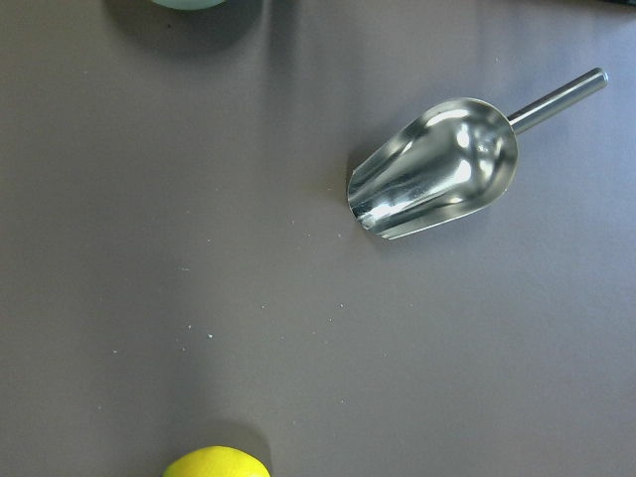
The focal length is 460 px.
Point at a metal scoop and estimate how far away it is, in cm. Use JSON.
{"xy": [449, 163], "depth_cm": 39.3}
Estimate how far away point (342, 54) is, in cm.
41.2
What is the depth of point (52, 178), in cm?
38.1
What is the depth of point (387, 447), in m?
0.414
